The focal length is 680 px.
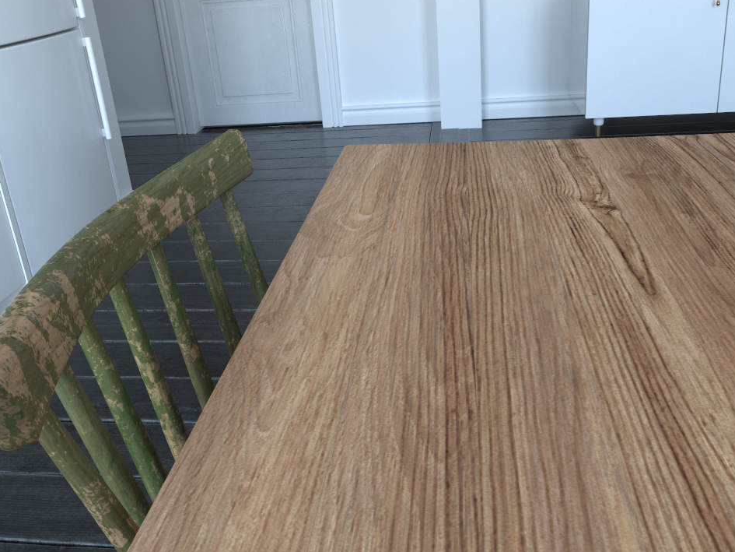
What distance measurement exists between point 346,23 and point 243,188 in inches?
50.5

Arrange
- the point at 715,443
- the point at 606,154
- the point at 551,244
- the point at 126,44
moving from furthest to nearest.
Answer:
1. the point at 126,44
2. the point at 606,154
3. the point at 551,244
4. the point at 715,443

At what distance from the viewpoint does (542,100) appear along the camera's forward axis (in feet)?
12.4

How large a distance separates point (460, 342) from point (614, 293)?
150 millimetres

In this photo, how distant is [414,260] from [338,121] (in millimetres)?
3451

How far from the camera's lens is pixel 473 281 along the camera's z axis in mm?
617

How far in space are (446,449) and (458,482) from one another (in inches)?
1.1

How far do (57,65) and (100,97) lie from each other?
0.80 feet

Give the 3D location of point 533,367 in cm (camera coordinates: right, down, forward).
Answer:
(12, 6, 50)

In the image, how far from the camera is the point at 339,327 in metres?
0.56

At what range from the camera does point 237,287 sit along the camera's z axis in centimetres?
223

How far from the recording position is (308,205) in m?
2.86

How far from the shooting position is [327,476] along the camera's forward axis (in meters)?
0.41

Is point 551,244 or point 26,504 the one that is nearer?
point 551,244

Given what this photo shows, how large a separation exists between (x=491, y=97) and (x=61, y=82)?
243 centimetres

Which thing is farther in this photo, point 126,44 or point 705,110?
point 126,44

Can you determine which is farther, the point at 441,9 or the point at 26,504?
the point at 441,9

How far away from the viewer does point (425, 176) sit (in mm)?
881

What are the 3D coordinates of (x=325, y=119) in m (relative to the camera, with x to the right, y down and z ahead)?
(-0.25, -0.93, 3.99)

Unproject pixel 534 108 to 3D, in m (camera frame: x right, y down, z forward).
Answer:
(0.95, -0.95, 3.82)

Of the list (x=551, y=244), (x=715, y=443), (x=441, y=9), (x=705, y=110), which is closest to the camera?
(x=715, y=443)

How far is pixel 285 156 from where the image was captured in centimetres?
352

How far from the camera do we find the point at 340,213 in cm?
78
